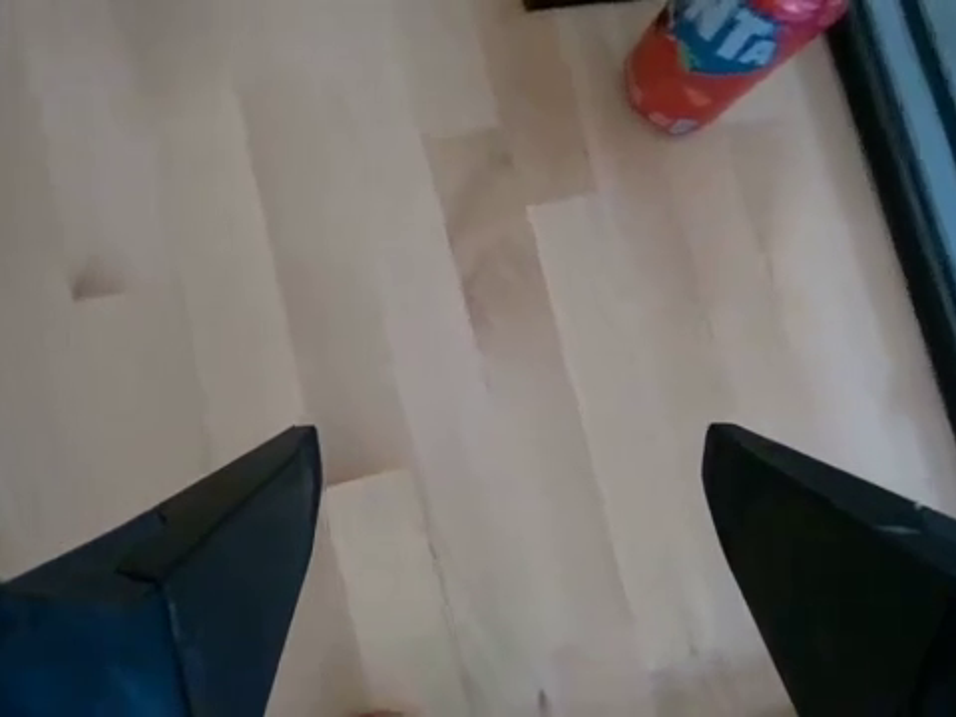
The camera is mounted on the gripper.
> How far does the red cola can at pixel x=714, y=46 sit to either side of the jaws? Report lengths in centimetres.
11.6 centimetres to the right.
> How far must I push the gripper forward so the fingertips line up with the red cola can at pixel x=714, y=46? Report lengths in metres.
0.250 metres.
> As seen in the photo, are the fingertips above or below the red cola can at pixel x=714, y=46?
Below.
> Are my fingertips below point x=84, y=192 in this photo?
Yes.
